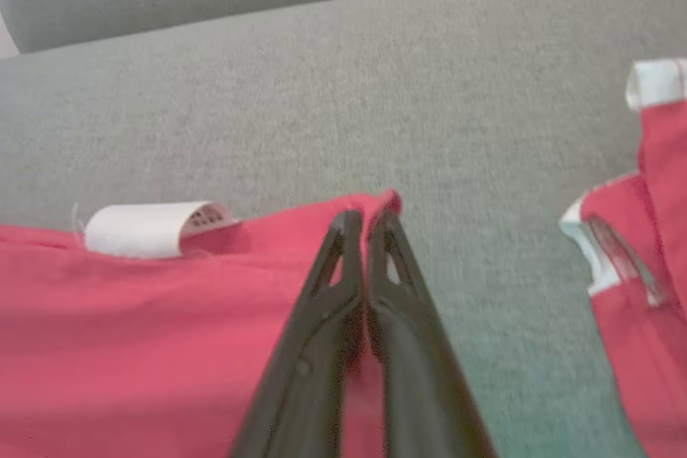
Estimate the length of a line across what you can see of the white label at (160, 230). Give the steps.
Physical size: about 2.0 cm
Opposite edges: (160, 203), (162, 258)
Size in the image = sqrt((162 - 160)^2 + (258 - 203)^2) = 55 px
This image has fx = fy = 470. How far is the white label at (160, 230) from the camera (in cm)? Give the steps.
Depth = focal length * physical size / size in the image = 470 * 2.0 / 55 = 17.1 cm
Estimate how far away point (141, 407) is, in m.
0.140
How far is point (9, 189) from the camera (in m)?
0.220
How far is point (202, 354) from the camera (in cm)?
14.3
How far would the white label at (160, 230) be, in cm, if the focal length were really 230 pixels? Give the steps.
Depth = focal length * physical size / size in the image = 230 * 2.0 / 55 = 8.4 cm
